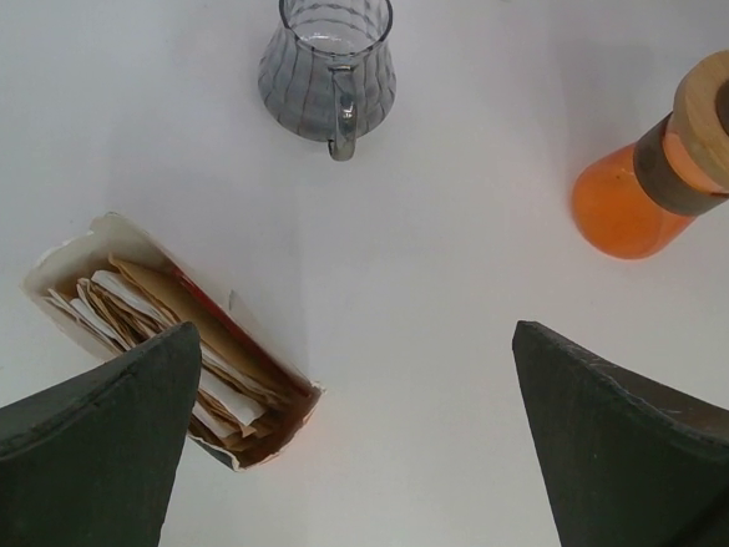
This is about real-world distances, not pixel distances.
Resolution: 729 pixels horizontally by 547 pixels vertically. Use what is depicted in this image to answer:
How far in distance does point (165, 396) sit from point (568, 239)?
385 mm

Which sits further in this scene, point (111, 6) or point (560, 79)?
point (560, 79)

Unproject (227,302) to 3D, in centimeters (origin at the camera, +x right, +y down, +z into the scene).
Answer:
(-9.8, 2.1, 38.4)

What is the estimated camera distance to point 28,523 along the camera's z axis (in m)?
0.073

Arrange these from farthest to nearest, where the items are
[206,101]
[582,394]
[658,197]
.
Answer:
[206,101], [658,197], [582,394]

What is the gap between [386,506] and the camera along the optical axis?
36.0cm

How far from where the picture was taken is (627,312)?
16.78 inches

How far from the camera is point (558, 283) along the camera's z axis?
1.394ft

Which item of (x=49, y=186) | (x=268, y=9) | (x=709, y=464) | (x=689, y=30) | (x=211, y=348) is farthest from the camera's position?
(x=689, y=30)

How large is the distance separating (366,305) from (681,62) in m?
0.396

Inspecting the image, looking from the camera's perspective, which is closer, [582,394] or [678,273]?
[582,394]

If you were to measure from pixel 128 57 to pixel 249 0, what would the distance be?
11.6 centimetres

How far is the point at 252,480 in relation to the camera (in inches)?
13.90

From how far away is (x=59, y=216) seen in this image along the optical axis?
385 mm

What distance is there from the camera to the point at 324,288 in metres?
0.397

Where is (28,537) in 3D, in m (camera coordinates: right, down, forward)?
(-0.046, 0.036, 0.073)

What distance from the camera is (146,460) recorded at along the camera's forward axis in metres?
0.111

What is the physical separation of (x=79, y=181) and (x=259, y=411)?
0.255 meters

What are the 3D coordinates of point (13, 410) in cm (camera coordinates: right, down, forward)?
(-5.9, 2.3, 8.8)

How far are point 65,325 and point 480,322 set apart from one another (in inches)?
10.94

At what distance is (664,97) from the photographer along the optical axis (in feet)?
1.628

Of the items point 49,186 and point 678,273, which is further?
point 678,273

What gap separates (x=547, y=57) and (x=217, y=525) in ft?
1.544
